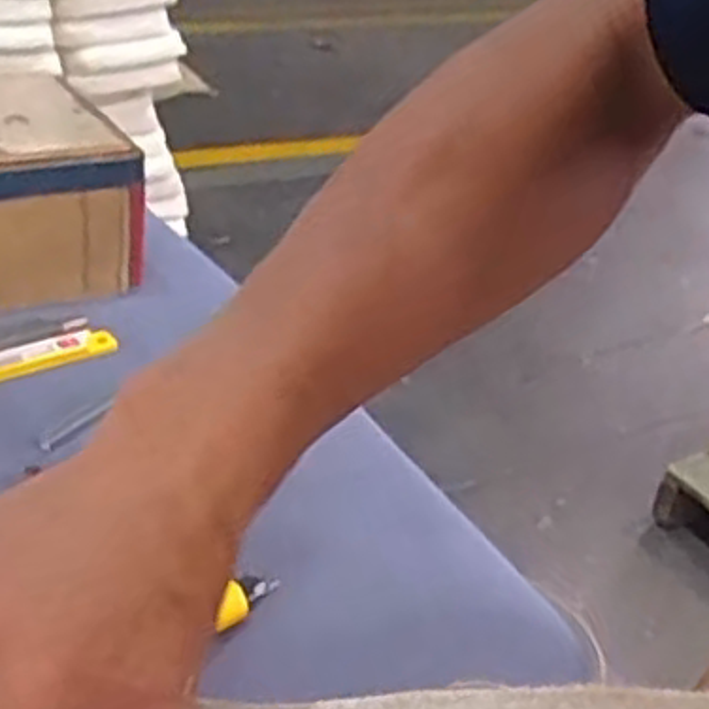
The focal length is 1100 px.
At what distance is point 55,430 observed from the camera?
0.786m

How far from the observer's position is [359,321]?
1.114 ft

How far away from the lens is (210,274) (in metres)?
1.003

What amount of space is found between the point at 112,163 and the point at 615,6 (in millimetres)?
607

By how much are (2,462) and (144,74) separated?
146.6 cm

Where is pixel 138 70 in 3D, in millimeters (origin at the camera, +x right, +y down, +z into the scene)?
(-397, -517, 2070)

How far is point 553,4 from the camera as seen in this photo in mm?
386

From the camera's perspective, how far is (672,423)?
2.363 m

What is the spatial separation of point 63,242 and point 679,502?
4.473 ft

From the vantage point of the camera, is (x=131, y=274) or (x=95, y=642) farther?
(x=131, y=274)

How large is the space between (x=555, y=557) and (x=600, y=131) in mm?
1699

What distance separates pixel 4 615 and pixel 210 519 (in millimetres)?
62

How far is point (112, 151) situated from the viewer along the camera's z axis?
3.021 ft

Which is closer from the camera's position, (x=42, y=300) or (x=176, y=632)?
(x=176, y=632)

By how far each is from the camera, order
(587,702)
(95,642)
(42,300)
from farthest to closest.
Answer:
1. (42,300)
2. (587,702)
3. (95,642)

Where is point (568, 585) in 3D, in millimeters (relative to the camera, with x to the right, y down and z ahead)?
(388, 419, 1958)

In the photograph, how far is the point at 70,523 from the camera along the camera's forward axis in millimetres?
300

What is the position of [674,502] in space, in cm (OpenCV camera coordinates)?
(57.5, 26.7, 195.6)

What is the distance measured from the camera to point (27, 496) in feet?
1.035

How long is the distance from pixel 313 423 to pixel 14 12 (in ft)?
5.754

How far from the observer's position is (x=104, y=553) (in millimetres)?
290

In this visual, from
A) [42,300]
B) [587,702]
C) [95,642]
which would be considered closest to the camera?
[95,642]
